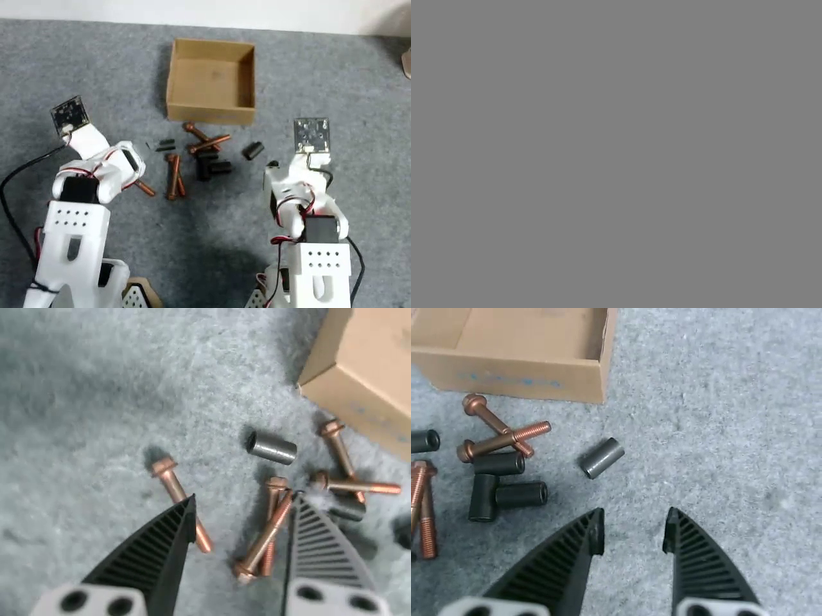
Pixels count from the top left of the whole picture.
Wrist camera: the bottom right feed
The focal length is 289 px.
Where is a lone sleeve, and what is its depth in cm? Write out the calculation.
Position in the image: (602, 457)
Opposite edges: (584, 471), (618, 444)
Size in the image = √((618 - 584)² + (471 - 444)²) = 43 px
Actual size ≈ 3.5 cm
Depth = focal length · actual size / size in the image = 289 · 3.5 / 43 = 23.5 cm
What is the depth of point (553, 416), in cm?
25.3
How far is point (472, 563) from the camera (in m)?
0.209
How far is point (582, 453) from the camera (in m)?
0.240
